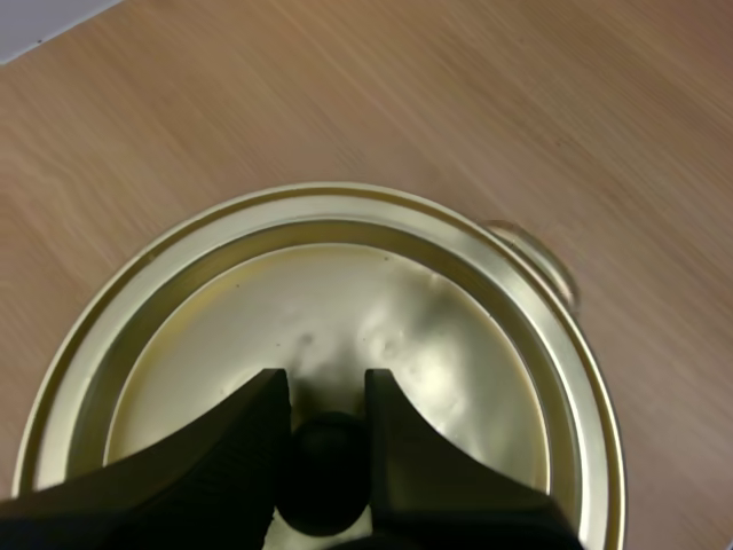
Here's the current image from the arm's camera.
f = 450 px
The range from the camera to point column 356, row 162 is 26 centimeters.
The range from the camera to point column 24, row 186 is 24 centimeters.
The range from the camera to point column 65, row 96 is 26 centimeters.
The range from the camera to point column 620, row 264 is 25 centimeters.
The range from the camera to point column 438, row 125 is 27 centimeters.
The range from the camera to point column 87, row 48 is 27 centimeters.
